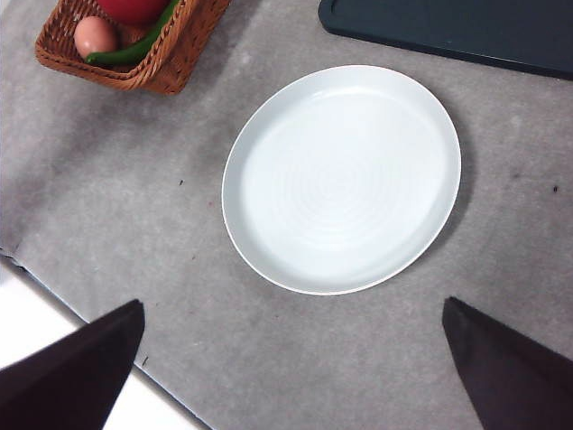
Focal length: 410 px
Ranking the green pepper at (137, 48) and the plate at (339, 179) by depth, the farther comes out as the green pepper.
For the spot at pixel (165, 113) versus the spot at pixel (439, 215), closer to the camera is the spot at pixel (439, 215).
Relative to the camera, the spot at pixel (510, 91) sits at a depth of 29.2 centimeters.
